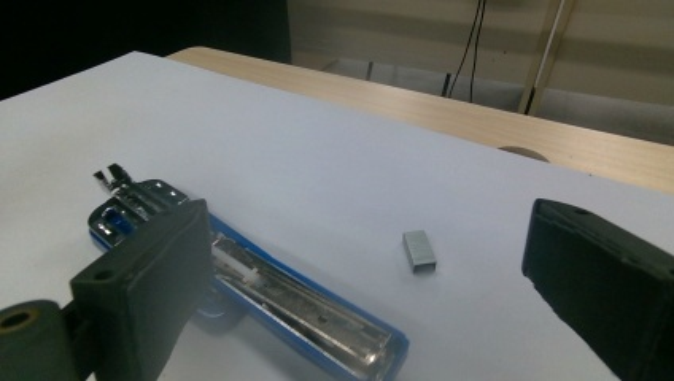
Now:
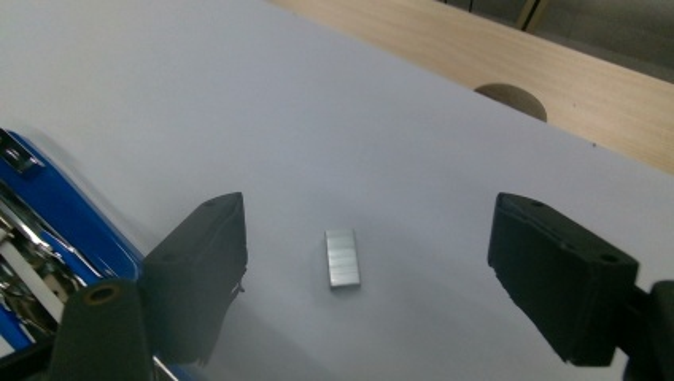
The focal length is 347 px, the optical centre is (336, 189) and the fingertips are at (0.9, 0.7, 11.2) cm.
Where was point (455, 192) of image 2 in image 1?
[494, 206]
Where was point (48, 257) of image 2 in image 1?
[225, 241]
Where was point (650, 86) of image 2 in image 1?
[627, 142]
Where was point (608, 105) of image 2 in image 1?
[596, 155]
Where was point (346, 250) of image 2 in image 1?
[421, 242]
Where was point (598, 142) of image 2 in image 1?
[592, 173]
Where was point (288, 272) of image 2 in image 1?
[379, 262]
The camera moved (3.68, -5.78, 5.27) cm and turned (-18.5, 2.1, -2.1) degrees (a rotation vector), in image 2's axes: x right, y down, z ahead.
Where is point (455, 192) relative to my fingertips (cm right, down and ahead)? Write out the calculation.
In image 1: (494, 206)
Lens distortion: small
With the camera's turn undone = (494, 206) rotated by (18.5, -2.1, 2.1) degrees = (485, 98)
Shift in y = 98 - 192 = -94 px
Pixels from centre = 98 - 189 = -91 px
Depth = (focal length · move down - pixels from centre · move ahead) / shift = (347 · (-5.78) - (-91) · 5.27) / (-94) = (-2005.66 - (-479.57)) / (-94) = -1526.09 / (-94) = 16.2 cm
Right of the camera = (x - centre x) · depth / focal length = (455 - 336) · 16.2 / 347 = 5.6 cm
Down from the camera = (y - centre y) · depth / focal length = (192 - 189) · 16.2 / 347 = 0.1 cm
From the fingertips = (right, down, depth) - fingertips = (5.6, 0.1, 16.2) - (0.9, 0.7, 11.2) = (4.7, -0.6, 5.0) cm
Would the fingertips close on that exact spot? no
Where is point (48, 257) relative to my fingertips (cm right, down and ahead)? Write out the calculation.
In image 1: (225, 241)
Lens distortion: small
With the camera's turn undone = (225, 241) rotated by (18.5, -2.1, 2.1) degrees = (210, 123)
Shift in x = 210 - 48 = 162 px
Pixels from centre = 210 - 336 = -126 px
Depth = (focal length · move right - pixels from centre · move ahead) / shift = (347 · 3.68 - (-126) · 5.27) / 162 = (1276.96 - (-664.02)) / 162 = 1940.98 / 162 = 12.0 cm
Right of the camera = (x - centre x) · depth / focal length = (48 - 336) · 12.0 / 347 = -10.0 cm
Down from the camera = (y - centre y) · depth / focal length = (257 - 189) · 12.0 / 347 = 2.4 cm
From the fingertips = (right, down, depth) - fingertips = (-10.0, 2.4, 12.0) - (0.9, 0.7, 11.2) = (-10.9, 1.7, 0.8) cm
Would the fingertips close on that exact spot? no
